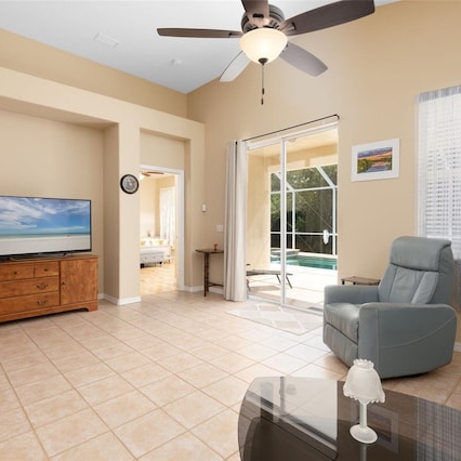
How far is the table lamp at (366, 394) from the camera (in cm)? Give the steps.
Edges: (358, 359), (371, 444)
True size ≈ 32.5 cm
Size in pixels = √((371 − 358)² + (444 − 359)²) = 86 px
Focal length ≈ 320 px
Distance from the camera = focal length × true size / size in pixels = 320 × 32.5 / 86 = 120.9 cm
